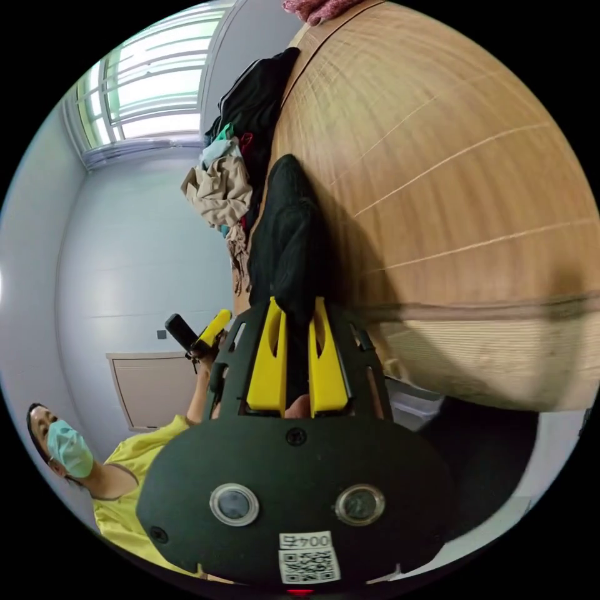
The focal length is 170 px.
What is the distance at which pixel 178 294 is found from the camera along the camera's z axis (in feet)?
5.665

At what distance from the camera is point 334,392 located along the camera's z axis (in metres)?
0.064

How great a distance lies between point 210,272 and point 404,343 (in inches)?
85.22

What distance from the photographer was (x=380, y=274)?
0.508 ft

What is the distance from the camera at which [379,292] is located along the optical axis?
15.8 cm

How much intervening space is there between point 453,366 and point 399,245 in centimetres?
10.8

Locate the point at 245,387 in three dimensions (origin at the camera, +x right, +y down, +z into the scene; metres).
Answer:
(-0.023, 0.034, 0.064)

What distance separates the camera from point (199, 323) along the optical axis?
182.4 centimetres

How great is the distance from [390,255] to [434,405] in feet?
1.978

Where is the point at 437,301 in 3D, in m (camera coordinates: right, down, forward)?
(0.099, -0.002, 0.105)

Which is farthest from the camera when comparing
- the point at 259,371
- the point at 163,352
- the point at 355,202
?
the point at 163,352

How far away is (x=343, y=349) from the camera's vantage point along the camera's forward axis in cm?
8.1

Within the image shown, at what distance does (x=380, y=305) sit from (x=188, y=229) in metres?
2.380

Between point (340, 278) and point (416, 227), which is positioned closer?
point (416, 227)

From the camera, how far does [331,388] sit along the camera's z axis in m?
0.065

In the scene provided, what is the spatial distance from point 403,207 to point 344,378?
0.148 meters

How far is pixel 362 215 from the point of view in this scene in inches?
6.71

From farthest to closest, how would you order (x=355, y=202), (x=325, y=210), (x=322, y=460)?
(x=325, y=210), (x=355, y=202), (x=322, y=460)

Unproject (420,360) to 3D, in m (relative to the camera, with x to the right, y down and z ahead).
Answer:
(0.099, 0.046, 0.120)

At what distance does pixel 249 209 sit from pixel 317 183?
0.537 meters

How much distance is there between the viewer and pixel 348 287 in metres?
0.198

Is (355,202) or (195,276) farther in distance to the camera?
(195,276)

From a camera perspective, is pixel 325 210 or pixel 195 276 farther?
pixel 195 276
